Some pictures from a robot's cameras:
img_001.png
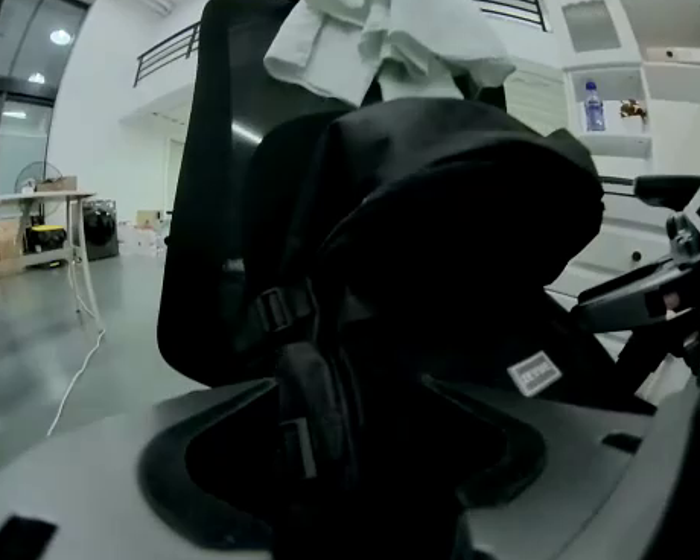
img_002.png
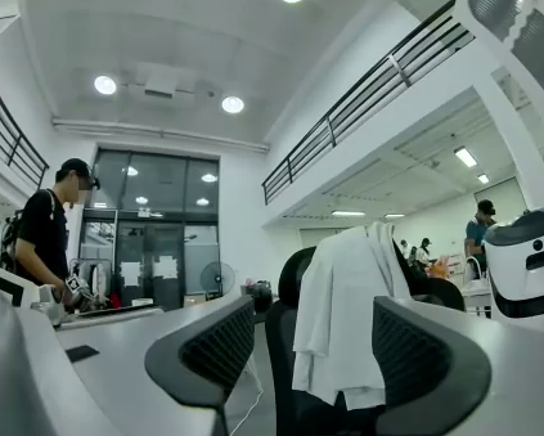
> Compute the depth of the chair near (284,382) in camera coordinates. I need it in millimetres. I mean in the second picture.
468
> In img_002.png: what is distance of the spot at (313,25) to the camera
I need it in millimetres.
2752
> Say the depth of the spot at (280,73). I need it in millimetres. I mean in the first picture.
177
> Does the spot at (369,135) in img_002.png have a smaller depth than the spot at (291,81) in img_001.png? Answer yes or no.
No.
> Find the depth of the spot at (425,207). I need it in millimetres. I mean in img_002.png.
4728
